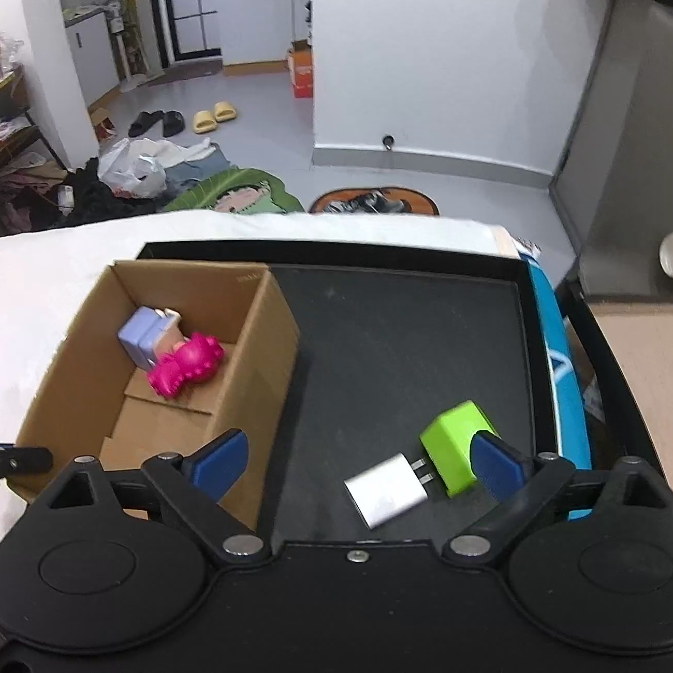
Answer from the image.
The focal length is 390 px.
Of the tray at x=398, y=331 and the white charger at x=388, y=488, the one with the larger depth is the tray.
A straight line from the green block at x=455, y=448 to the box at x=263, y=372 would be 13.8 centimeters long.
Measured from the camera, the green block at x=455, y=448 is 24.9 centimeters away.
The distance of the lilac toy at x=142, y=339 from the tray at x=398, y=331 is about 22.6 centimeters.
Edge to edge, the white charger at x=388, y=488 spans 4.8 centimeters.
